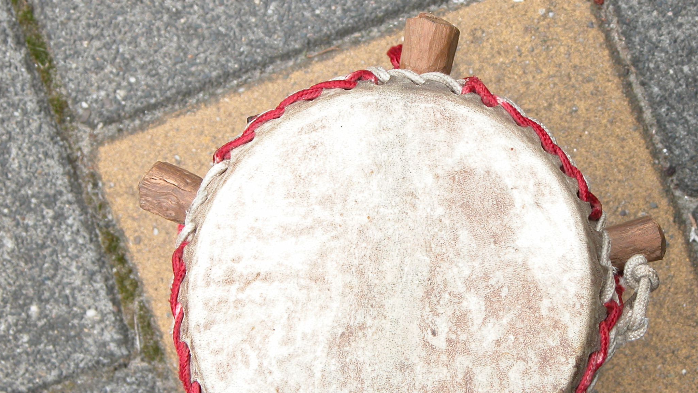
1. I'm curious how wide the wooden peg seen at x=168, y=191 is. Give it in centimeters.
2.6 cm
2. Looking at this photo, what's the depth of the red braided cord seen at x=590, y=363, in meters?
0.352 m
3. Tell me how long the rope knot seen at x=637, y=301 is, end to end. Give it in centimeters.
4.6 cm
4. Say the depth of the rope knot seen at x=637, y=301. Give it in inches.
14.3 in
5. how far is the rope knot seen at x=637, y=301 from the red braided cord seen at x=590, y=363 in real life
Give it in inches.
1.4 in
